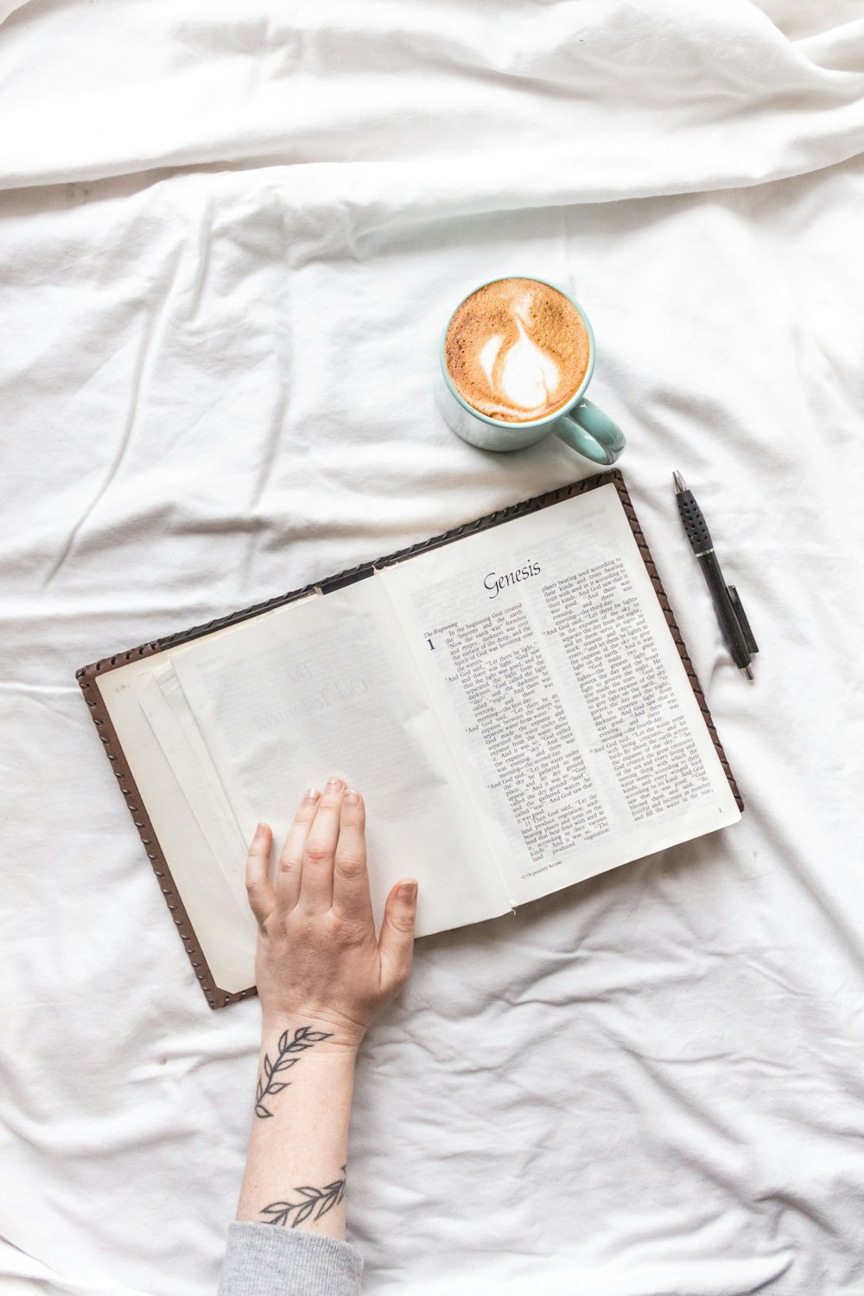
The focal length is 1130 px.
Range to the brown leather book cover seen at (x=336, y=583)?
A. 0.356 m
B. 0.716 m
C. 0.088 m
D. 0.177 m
B
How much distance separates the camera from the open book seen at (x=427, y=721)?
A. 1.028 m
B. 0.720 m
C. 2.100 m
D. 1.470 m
B
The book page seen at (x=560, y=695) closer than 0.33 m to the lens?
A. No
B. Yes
A
